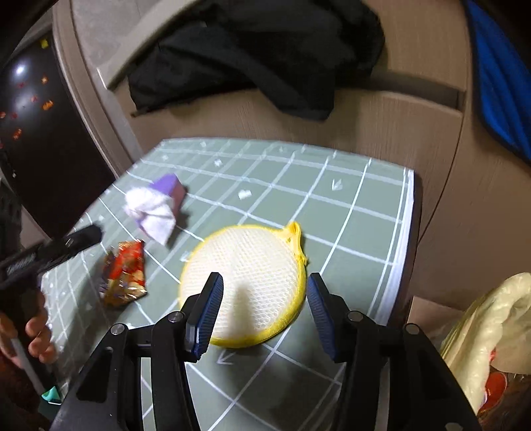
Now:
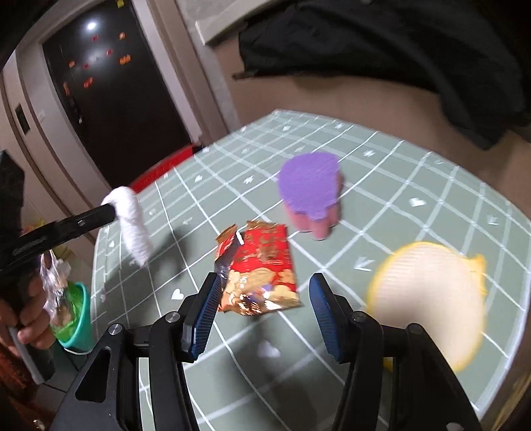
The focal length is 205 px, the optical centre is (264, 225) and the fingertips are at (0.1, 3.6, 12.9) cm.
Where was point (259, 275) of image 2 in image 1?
[123, 277]
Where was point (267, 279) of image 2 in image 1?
[126, 280]
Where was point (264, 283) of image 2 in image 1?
[124, 282]
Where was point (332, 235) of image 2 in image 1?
[176, 240]
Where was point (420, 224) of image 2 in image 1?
[243, 213]
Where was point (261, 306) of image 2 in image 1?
[123, 299]
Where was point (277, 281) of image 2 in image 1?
[131, 279]
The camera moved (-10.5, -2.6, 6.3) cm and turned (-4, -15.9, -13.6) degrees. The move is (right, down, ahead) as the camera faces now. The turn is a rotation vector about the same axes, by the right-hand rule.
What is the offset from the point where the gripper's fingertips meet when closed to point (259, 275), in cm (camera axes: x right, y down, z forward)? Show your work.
Match in image 1: (123, 277)
Lens distortion: too large to triangulate
Depth by eye ≈ 15.6 cm
Right of the camera = (x - centre x) · depth / focal length = (259 - 264) · 15.6 / 205 = -0.4 cm
Down from the camera = (y - centre y) · depth / focal length = (275 - 225) · 15.6 / 205 = 3.8 cm
From the fingertips = (right, down, depth) - fingertips = (-0.4, 3.8, 15.6) - (0.1, 3.6, 12.9) = (-0.5, 0.2, 2.7) cm
Is that point where the fingertips would close? no
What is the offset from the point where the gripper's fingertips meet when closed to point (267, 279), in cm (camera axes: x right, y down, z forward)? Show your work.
Match in image 1: (126, 280)
Lens distortion: too large to triangulate
Depth by eye ≈ 15.2 cm
Right of the camera ≈ 0.2 cm
Down from the camera ≈ 4.2 cm
From the fingertips = (right, down, depth) - fingertips = (0.2, 4.2, 15.2) - (0.1, 3.6, 12.9) = (0.1, 0.6, 2.3) cm
Is that point where the fingertips would close? no
